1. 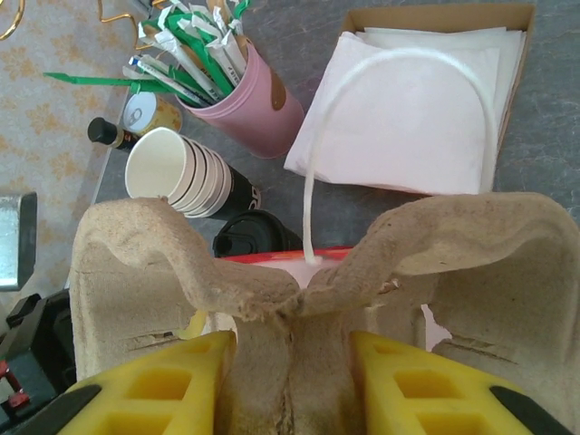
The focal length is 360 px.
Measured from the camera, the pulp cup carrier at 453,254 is 0.08 m away.
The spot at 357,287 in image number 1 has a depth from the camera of 0.07 m.
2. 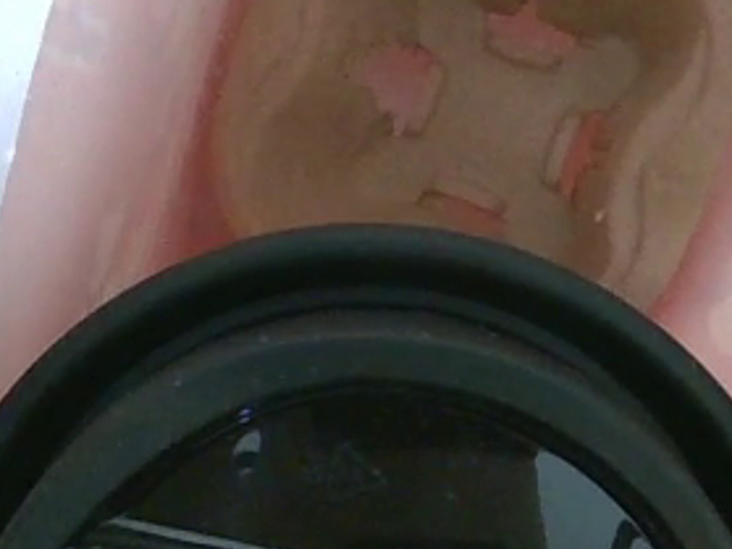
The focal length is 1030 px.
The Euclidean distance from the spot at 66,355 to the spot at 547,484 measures 0.04 m.
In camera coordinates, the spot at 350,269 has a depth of 0.09 m.
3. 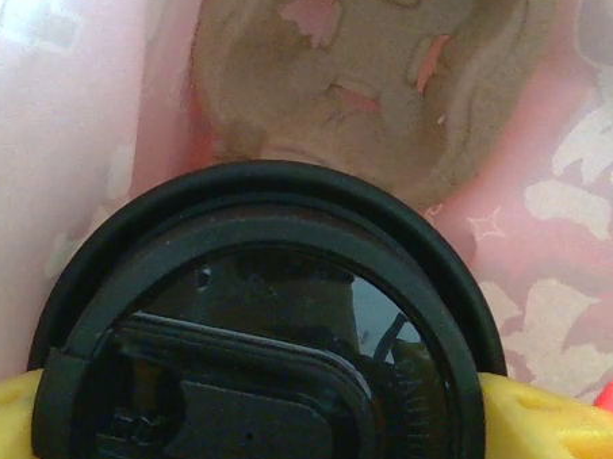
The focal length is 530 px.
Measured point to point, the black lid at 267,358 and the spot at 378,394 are 0.02 m apart.
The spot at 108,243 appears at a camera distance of 0.09 m.
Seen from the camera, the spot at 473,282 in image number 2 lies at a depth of 0.09 m.
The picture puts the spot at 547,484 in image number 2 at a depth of 0.08 m.
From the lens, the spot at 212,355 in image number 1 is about 0.08 m away.
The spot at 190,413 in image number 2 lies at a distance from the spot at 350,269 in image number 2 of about 0.02 m.
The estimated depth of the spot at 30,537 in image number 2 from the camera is 0.08 m.
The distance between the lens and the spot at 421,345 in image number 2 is 0.08 m.
